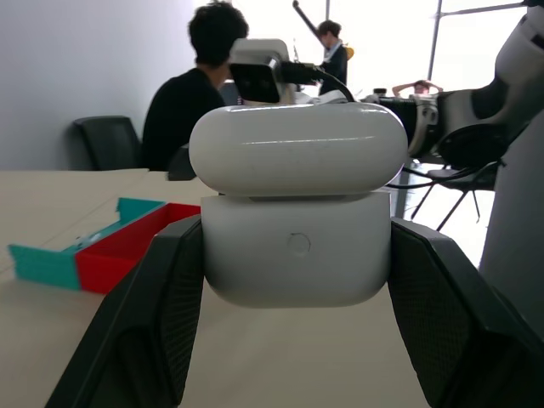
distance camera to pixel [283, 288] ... 3.4 in
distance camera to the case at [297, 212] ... 3.3 in
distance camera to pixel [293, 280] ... 3.3 in
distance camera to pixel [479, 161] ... 14.4 in
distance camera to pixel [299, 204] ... 3.3 in
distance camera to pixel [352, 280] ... 3.3 in
